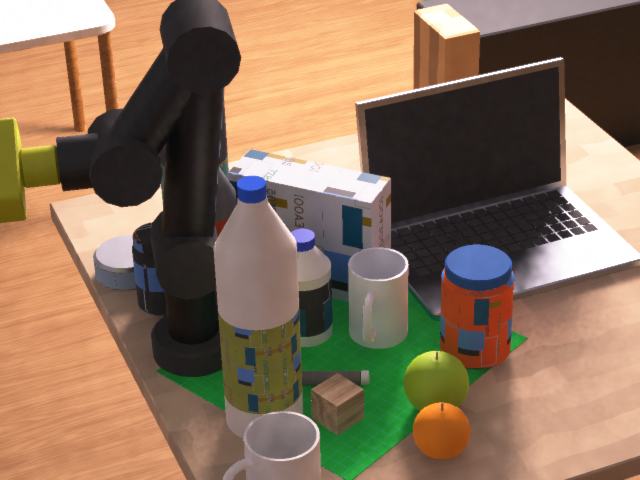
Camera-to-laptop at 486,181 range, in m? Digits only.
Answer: 2.09
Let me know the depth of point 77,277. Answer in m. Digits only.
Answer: 3.26
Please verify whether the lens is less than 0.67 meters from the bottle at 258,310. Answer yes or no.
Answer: no
